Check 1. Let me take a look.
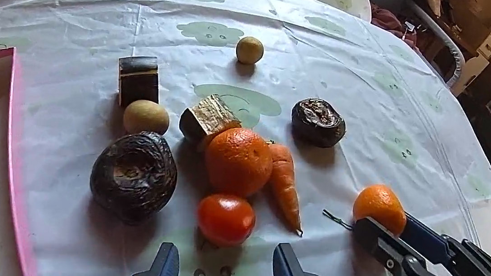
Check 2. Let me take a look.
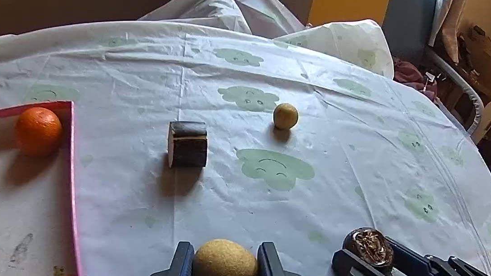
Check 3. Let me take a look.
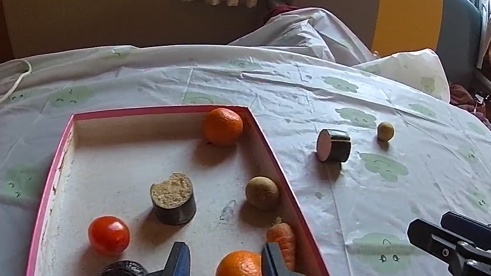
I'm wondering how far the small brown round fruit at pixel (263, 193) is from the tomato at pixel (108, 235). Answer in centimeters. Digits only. 11.9
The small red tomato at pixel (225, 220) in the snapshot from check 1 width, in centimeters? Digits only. 3.0
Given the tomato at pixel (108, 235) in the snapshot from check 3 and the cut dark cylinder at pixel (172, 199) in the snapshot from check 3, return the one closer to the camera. tomato
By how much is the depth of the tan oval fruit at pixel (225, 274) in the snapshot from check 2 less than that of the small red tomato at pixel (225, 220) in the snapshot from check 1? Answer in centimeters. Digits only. 3.0
